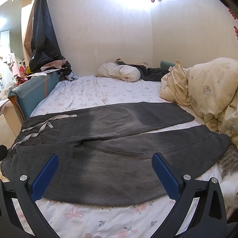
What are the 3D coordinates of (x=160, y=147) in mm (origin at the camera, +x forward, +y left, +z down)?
(383, -151, 103)

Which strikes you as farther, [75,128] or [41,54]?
[41,54]

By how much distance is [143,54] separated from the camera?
1529 mm

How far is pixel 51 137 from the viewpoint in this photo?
1.307 ft

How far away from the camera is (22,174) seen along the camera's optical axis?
0.764ft

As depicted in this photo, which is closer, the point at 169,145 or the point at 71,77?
the point at 169,145

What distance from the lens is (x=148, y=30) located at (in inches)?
51.88

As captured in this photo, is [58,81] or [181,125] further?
[58,81]

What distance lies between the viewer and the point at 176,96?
26.25 inches

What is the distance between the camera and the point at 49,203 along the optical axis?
0.191m

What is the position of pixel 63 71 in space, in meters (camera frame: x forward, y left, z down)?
(1.163, 0.656, -0.595)

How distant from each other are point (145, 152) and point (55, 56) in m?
1.268

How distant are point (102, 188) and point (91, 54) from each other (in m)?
1.612

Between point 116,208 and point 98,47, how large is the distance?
170.4 cm

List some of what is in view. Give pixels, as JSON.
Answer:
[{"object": "cat", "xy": [234, 176]}]

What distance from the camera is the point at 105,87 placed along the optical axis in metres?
0.974

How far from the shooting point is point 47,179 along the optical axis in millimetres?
72

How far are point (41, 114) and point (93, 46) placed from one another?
1278 mm
